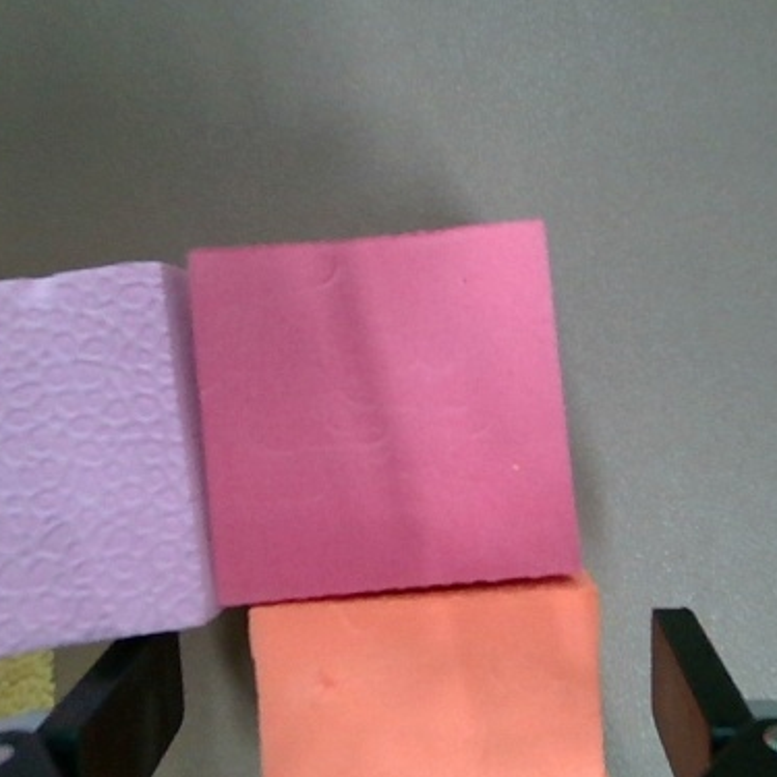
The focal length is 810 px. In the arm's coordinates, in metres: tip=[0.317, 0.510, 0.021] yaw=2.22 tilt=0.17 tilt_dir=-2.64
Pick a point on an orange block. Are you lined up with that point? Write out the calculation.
Orange block: pixel (425, 672)
Where the gripper would land: (418, 622)
Offset right in the picture ≈ 0.002 m
Offset up in the picture ≈ 0.002 m
Picture right, in the arm's axes = (cos(yaw), sin(yaw)) = (cos(2.22), sin(2.22)) = (-0.605, 0.797)
Picture up, in the arm's axes = (-sin(yaw), cos(yaw)) = (-0.797, -0.605)
Move = offset right × picture right + offset up × picture up = 0.002 × (-0.605, 0.797) + 0.002 × (-0.797, -0.605) = (-0.003, 0.000) m
New position = tip + move = (0.317, 0.510) + (-0.003, 0.000) = (0.314, 0.510) m
Length of the move = √((-0.003)² + 0.000²) = 0.003 m
Lined up (within 0.02 m)? 0.003 < 0.02, so yes
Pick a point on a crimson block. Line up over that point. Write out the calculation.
Crimson block: pixel (376, 411)
Where the gripper would land: (418, 622)
Offset right in the picture ≈ -0.005 m
Offset up in the picture ≈ 0.044 m
Picture right, in the arm's axes = (cos(yaw), sin(yaw)) = (cos(2.22), sin(2.22)) = (-0.605, 0.797)
Picture up, in the arm's axes = (-sin(yaw), cos(yaw)) = (-0.797, -0.605)
Move = offset right × picture right + offset up × picture up = -0.005 × (-0.605, 0.797) + 0.044 × (-0.797, -0.605) = (-0.032, -0.031) m
New position = tip + move = (0.317, 0.510) + (-0.032, -0.031) = (0.285, 0.479) m
Length of the move = √((-0.032)² + (-0.031)²) = 0.045 m
Lined up before the move (within 0.02 m)? 0.045 ≥ 0.02, so no
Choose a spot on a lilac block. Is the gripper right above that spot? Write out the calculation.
Lilac block: pixel (3, 496)
Where the gripper would land: (418, 622)
Offset right in the picture ≈ -0.060 m
Offset up in the picture ≈ 0.033 m
Picture right, in the arm's axes = (cos(yaw), sin(yaw)) = (cos(2.22), sin(2.22)) = (-0.605, 0.797)
Picture up, in the arm's axes = (-sin(yaw), cos(yaw)) = (-0.797, -0.605)
Move = offset right × picture right + offset up × picture up = -0.060 × (-0.605, 0.797) + 0.033 × (-0.797, -0.605) = (0.010, -0.068) m
New position = tip + move = (0.317, 0.510) + (0.010, -0.068) = (0.327, 0.442) m
Length of the move = √(0.010² + (-0.068)²) = 0.069 m
Lined up (within 0.02 m)? 0.069 ≥ 0.02, so no
